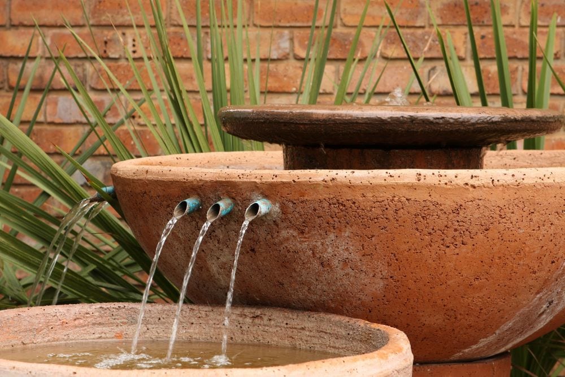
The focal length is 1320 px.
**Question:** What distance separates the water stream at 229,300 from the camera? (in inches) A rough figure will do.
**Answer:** I'd say 82 inches.

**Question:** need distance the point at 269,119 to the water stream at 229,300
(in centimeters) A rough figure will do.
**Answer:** I'd say 32 centimeters.

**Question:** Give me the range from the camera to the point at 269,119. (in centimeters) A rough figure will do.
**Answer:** Its depth is about 220 centimeters.

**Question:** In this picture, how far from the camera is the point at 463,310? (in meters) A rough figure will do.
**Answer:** 2.06 meters from the camera.

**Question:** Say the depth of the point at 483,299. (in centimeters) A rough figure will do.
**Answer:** That's 206 centimeters.

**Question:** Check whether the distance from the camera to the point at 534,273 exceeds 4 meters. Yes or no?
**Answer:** No

